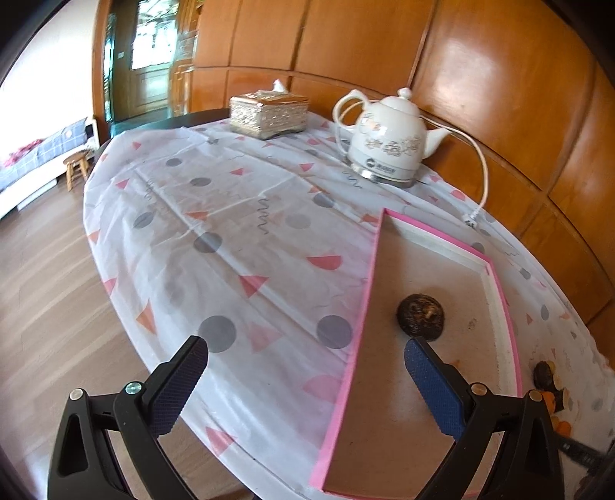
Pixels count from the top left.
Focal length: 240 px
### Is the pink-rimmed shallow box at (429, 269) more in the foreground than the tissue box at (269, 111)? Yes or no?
Yes

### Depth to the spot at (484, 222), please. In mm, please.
404 mm

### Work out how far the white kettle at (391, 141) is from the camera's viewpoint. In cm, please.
35.1 cm

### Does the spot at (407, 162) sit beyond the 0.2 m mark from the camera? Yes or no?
Yes

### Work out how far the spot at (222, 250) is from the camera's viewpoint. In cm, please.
22.1 cm

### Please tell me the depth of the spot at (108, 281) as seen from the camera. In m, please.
0.190 m

